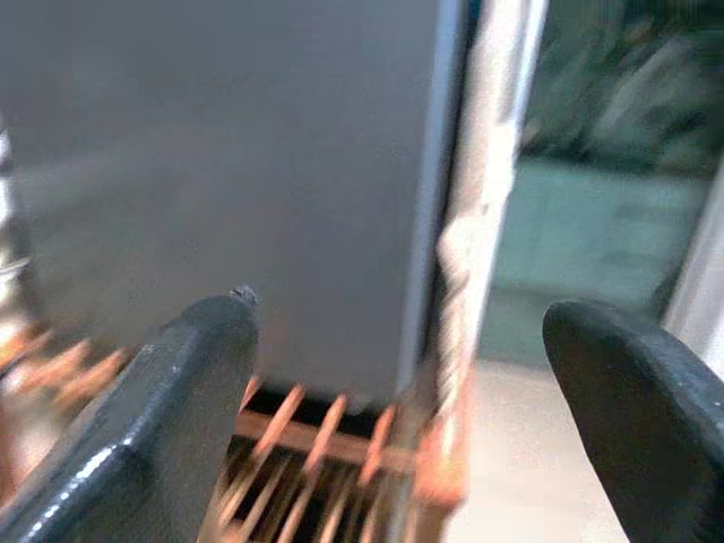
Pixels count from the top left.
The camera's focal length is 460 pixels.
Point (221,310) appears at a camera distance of 85 mm.
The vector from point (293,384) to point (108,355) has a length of 179 mm.
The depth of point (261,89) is 294 mm.
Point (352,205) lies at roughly 310 mm from the camera.
